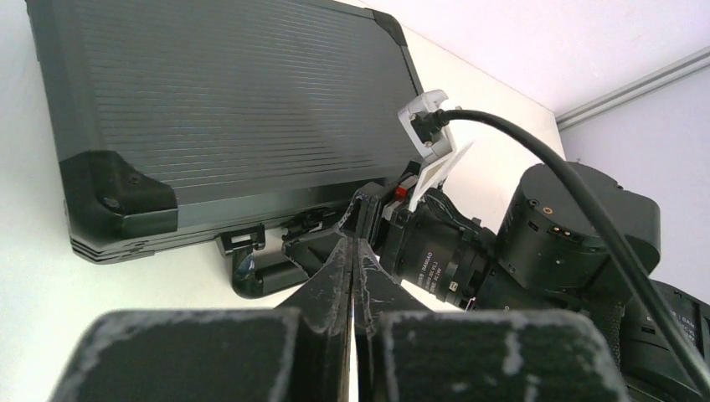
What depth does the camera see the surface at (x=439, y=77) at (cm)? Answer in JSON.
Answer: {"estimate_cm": 61.5}
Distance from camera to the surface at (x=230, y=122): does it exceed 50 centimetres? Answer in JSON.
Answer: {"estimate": false}
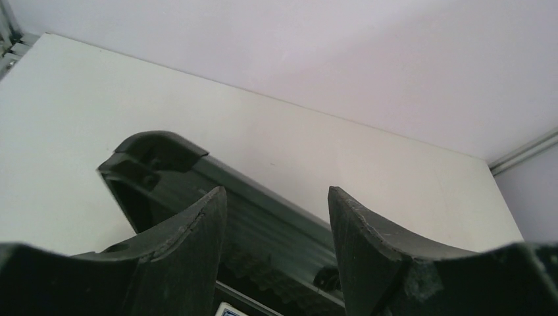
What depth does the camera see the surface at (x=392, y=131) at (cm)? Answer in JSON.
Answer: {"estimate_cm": 72.3}
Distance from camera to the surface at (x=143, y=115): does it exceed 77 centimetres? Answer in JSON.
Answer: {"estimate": false}
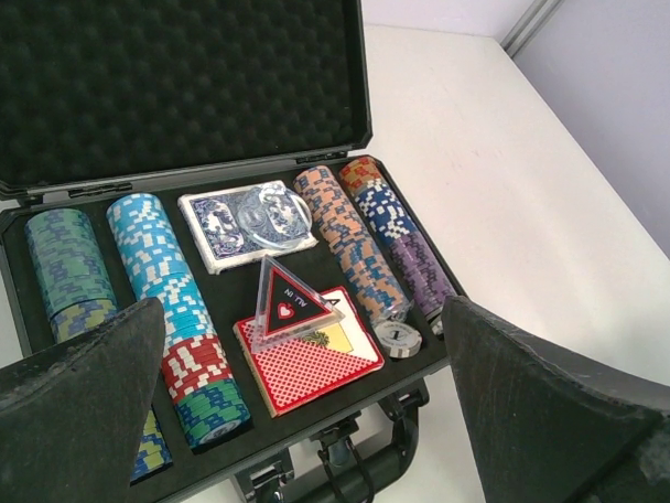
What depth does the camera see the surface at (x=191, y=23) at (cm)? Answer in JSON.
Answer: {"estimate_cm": 37.0}
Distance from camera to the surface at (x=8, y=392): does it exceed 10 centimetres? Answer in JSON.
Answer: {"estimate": false}
